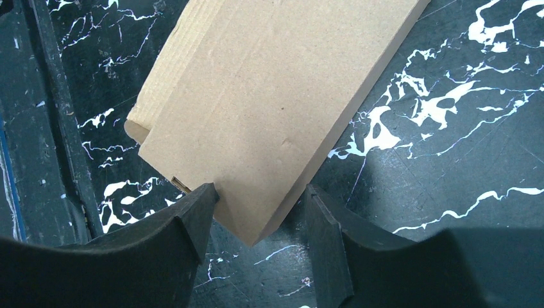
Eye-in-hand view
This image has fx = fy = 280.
In this photo, does the paper box at <269, 96> lie less than 10 inches from the point the shot was taken from? Return a boolean.
true
Less than 9 inches from the camera: is that where pixel <407, 27> is? Return a boolean.
true
Give me the depth of pixel <59, 147>. Answer in a sentence.
It's about 10.4 inches away.
